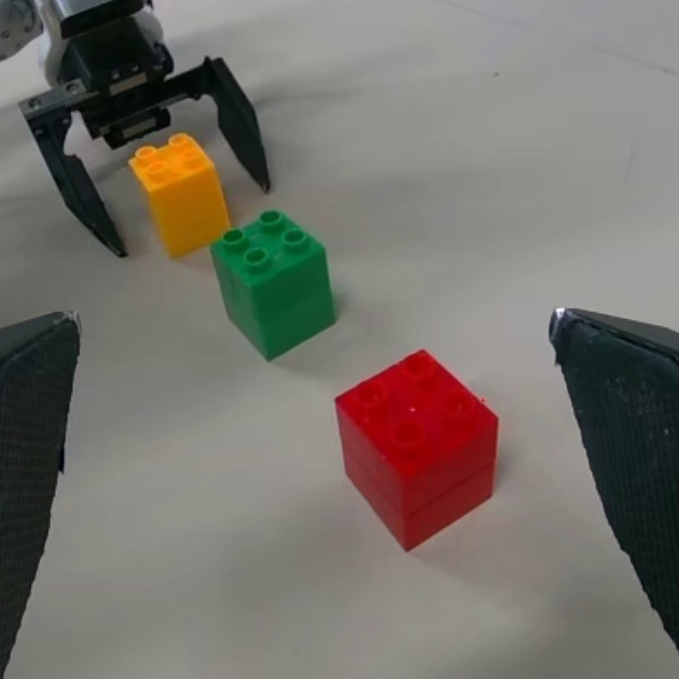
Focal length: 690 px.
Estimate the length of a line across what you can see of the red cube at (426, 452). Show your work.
Actual size ≈ 4.5 cm
Opposite edges: (374, 374), (467, 514)
Size in the image = √((467 − 374)² + (514 − 374)²) = 168 px
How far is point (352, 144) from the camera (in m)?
0.338
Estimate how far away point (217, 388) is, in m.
0.236
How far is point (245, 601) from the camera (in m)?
0.177
